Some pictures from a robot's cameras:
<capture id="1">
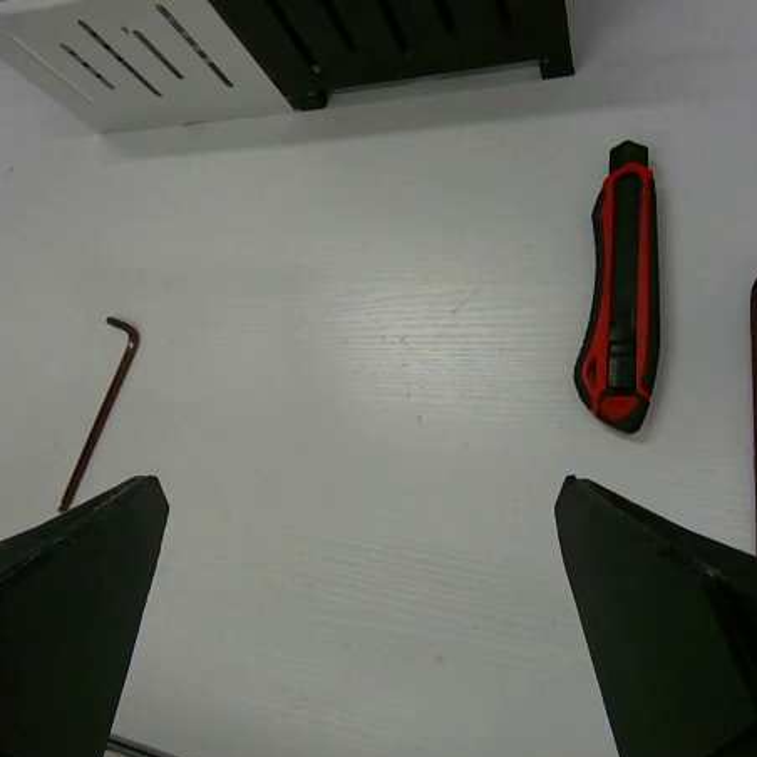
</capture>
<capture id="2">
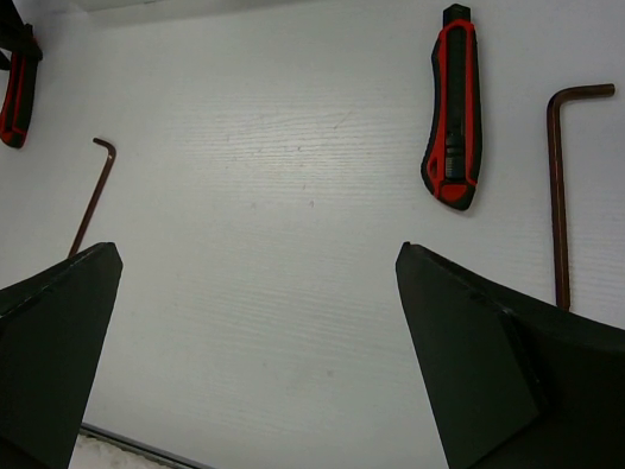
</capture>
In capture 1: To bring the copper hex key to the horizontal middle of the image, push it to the right.
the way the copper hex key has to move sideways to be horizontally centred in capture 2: left.
